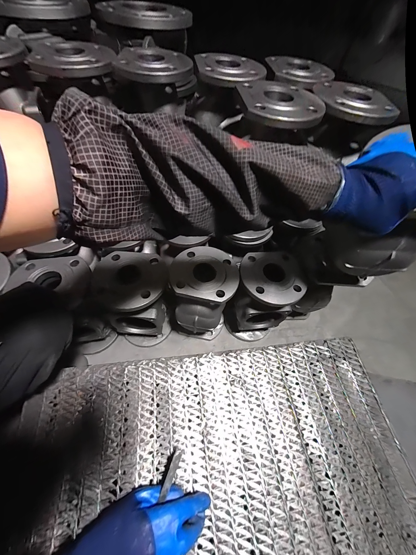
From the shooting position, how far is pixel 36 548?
30.4 centimetres

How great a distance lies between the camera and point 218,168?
0.636ft

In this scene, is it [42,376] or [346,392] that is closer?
[42,376]

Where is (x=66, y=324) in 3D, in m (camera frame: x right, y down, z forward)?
(-0.201, 0.067, 0.308)

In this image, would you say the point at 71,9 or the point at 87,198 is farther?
the point at 71,9

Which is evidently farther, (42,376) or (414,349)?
(414,349)

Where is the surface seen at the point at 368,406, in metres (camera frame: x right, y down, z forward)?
(0.327, 0.262, 0.442)

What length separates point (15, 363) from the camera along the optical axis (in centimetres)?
28.2

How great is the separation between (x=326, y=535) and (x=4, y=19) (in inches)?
42.25

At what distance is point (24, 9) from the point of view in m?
0.403

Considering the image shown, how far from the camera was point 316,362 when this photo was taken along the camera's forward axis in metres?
0.481

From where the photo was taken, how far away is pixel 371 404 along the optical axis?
1.454 ft

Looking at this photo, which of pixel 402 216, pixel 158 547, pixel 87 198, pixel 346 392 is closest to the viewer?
pixel 87 198

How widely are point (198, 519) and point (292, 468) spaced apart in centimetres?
17.5

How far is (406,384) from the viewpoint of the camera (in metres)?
0.652

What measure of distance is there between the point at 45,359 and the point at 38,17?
2.112ft

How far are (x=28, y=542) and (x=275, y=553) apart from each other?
0.357 m

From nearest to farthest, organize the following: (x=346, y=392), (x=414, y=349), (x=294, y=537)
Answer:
(x=294, y=537)
(x=346, y=392)
(x=414, y=349)

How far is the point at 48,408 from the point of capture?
0.394 meters

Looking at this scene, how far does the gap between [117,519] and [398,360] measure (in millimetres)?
830

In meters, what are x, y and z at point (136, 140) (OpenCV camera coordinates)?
(-0.049, -0.095, 0.150)

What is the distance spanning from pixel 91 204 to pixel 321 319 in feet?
2.649

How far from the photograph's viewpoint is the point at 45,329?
29.5cm
